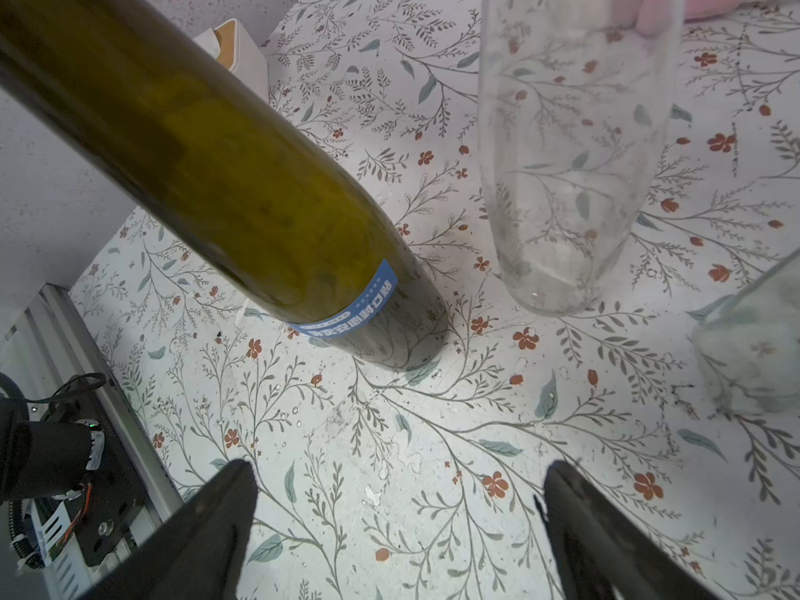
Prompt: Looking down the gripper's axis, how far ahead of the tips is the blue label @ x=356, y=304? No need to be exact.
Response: 8 centimeters.

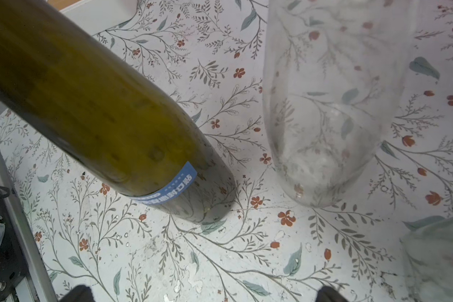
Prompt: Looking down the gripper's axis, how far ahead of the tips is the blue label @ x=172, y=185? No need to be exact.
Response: 8 centimeters.

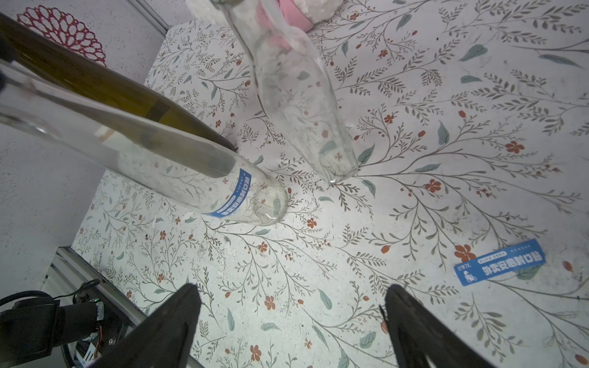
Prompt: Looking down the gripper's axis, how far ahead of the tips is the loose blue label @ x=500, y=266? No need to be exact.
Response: 9 centimeters.

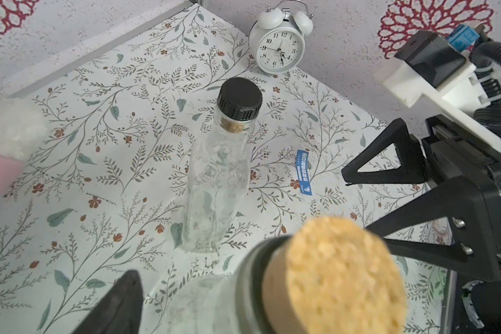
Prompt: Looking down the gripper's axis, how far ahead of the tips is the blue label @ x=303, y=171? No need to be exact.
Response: 32 centimeters.

